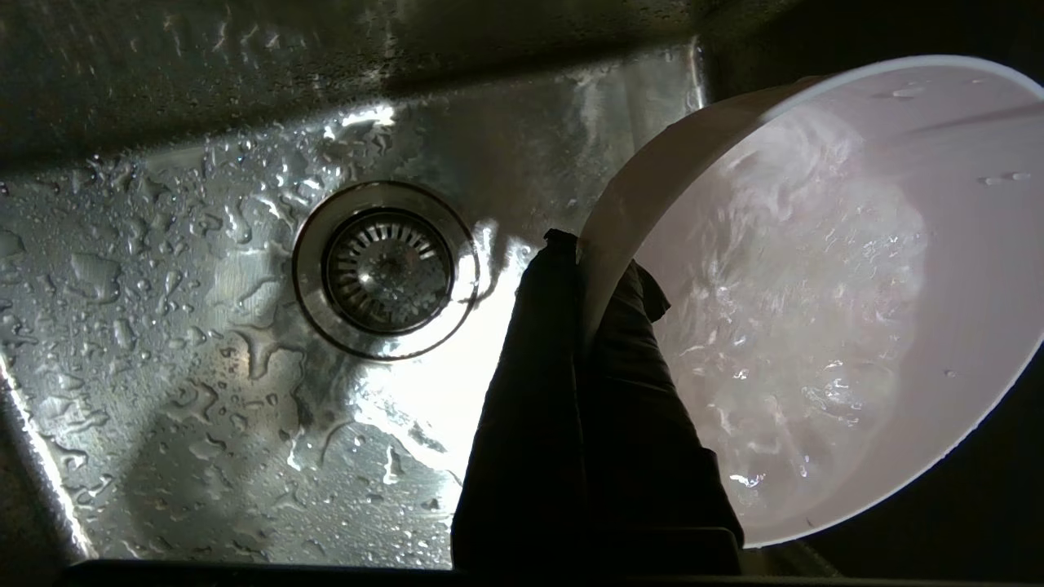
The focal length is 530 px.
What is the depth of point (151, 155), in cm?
31.0
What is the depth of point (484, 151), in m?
0.35
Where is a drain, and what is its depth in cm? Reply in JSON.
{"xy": [386, 262], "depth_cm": 35.0}
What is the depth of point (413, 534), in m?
0.39
